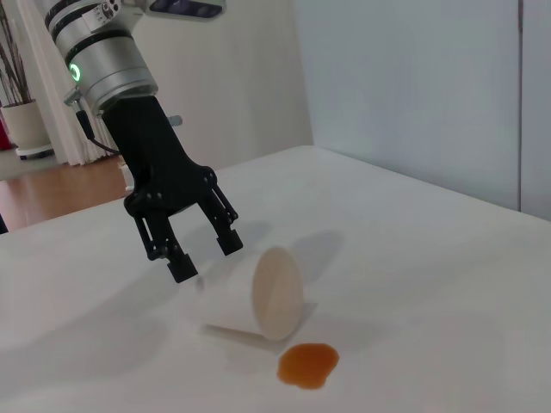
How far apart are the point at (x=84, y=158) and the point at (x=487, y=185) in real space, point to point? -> 331.5 centimetres
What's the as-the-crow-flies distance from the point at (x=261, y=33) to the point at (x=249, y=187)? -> 57.6 centimetres
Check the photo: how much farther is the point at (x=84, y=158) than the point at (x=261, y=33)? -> 230.9 centimetres
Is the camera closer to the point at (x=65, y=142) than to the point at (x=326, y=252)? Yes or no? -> No
